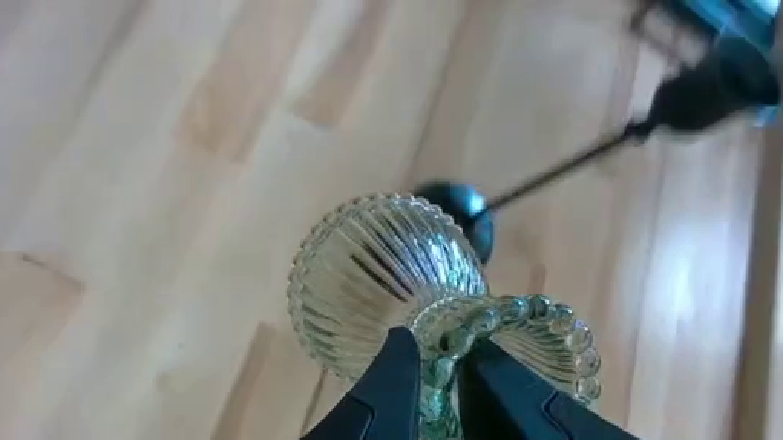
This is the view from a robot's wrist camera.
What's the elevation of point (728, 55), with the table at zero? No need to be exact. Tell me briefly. Its height is 20 cm.
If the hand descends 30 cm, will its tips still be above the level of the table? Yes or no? no
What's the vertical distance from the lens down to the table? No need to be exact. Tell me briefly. It's 29 cm up.
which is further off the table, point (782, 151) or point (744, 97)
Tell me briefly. It's point (744, 97).
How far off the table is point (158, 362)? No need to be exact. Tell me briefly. Its height is 0 cm.
